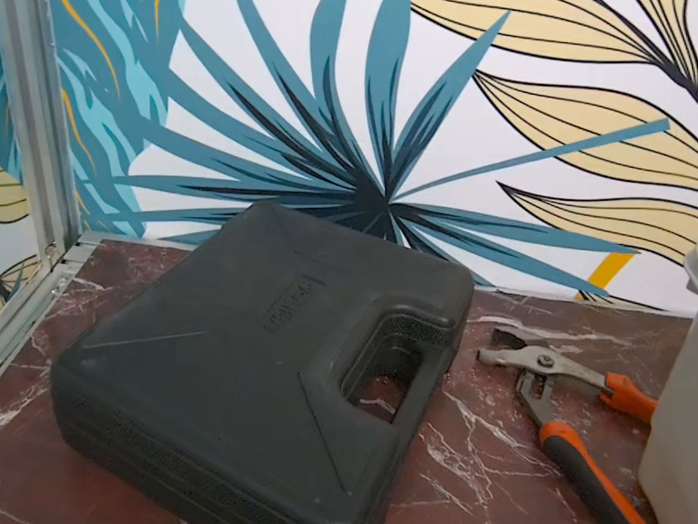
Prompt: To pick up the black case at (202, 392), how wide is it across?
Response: 18.1 centimeters

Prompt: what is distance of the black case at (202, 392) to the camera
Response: 29.2 centimeters

